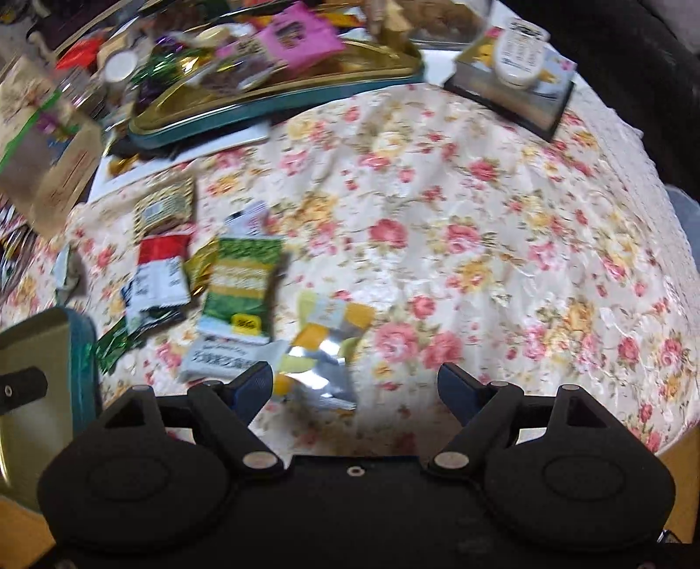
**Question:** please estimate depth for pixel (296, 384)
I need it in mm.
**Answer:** Estimated at 189 mm.

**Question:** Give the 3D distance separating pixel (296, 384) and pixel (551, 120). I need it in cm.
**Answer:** My estimate is 31.5 cm.

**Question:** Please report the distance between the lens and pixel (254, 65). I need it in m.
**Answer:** Looks like 0.212 m.

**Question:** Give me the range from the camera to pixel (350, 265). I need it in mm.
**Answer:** Roughly 226 mm.

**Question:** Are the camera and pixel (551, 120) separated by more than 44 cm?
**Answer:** no

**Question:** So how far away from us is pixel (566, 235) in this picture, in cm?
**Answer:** I'd say 22.1 cm.

